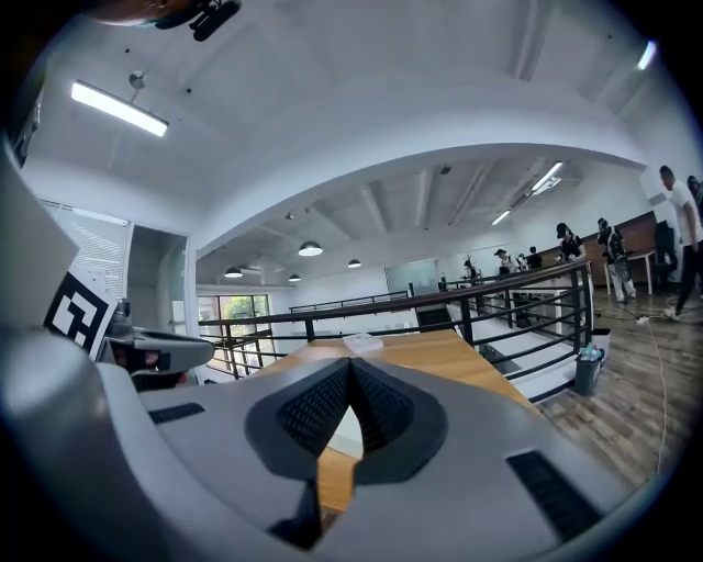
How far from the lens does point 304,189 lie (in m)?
1.491

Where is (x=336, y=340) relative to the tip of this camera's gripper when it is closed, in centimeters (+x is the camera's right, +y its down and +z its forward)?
(-11.1, 42.5, 108.0)

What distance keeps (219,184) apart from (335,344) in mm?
3071

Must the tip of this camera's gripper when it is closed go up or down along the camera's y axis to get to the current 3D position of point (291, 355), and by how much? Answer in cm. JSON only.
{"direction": "down", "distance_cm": 43.1}

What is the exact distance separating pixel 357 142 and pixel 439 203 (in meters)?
4.556

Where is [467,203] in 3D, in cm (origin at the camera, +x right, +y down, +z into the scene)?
(370.4, -237.0, 447.0)

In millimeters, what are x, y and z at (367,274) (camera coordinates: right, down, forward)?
(615, -82, 6800)

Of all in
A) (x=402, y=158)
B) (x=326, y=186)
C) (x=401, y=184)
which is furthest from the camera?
(x=401, y=184)

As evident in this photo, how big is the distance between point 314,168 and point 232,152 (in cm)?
197.2

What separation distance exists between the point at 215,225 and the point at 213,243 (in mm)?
265

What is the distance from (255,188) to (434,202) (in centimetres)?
500.9

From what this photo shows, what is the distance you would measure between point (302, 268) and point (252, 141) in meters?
5.923

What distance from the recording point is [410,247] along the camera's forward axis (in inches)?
251.17

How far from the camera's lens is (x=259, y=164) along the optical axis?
179.0 centimetres

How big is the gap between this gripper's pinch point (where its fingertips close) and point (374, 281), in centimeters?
667.2

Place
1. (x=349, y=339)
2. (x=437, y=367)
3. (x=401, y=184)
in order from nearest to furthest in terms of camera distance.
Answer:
(x=437, y=367)
(x=349, y=339)
(x=401, y=184)

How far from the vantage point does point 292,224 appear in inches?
186.53

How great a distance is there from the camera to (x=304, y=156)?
5.069ft

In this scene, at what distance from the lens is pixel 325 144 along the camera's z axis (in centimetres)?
147.4

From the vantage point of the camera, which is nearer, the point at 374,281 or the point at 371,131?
the point at 371,131

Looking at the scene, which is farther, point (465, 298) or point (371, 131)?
point (371, 131)

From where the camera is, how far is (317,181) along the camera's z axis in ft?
4.751

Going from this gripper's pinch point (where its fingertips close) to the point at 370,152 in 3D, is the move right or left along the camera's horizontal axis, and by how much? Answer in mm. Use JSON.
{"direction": "right", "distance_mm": 174}

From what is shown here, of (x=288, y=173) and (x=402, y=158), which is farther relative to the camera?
(x=288, y=173)

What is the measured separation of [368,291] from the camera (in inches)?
265.32

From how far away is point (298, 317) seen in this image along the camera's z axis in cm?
146.1

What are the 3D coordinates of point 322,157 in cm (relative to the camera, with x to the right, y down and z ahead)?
(-30.8, -122.3, 146.8)
